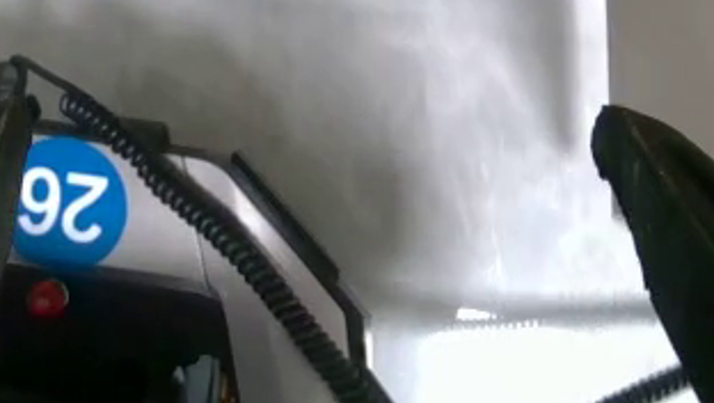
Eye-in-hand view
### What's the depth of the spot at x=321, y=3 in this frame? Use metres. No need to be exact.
Depth: 0.73 metres.

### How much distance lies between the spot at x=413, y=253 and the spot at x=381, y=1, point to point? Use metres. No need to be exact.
That's roughly 0.25 metres.

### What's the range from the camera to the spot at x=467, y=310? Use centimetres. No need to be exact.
79 centimetres or so.

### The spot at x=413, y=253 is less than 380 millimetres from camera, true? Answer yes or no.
no

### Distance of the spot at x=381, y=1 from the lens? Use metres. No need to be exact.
Close to 0.73 metres.

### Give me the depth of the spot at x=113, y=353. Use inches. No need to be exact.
I'd estimate 21 inches.

